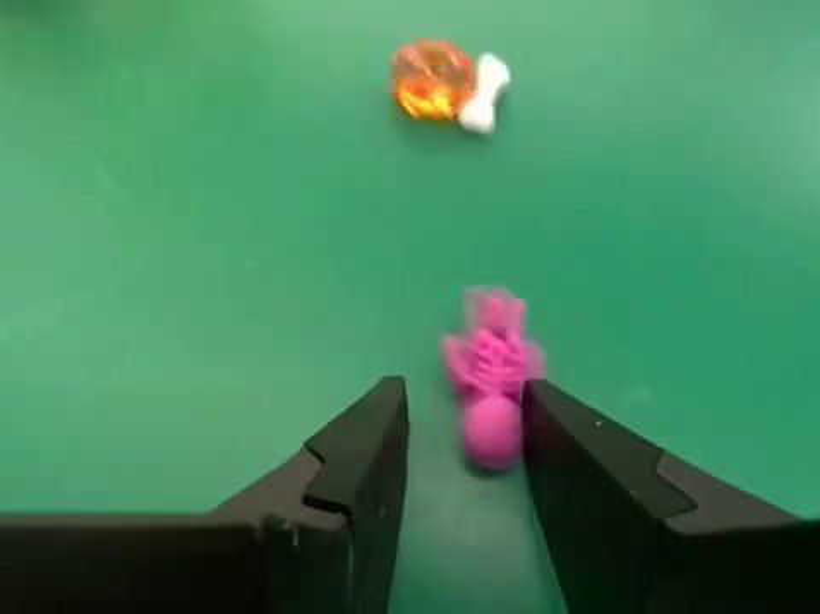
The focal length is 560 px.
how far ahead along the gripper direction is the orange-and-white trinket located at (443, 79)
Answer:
About 67 mm, forward only.
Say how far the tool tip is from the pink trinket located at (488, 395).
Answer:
6 mm away.
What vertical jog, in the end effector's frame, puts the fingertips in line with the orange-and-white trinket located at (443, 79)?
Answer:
Move 61 mm up.
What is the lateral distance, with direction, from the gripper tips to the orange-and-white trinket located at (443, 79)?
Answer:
About 3 mm left.
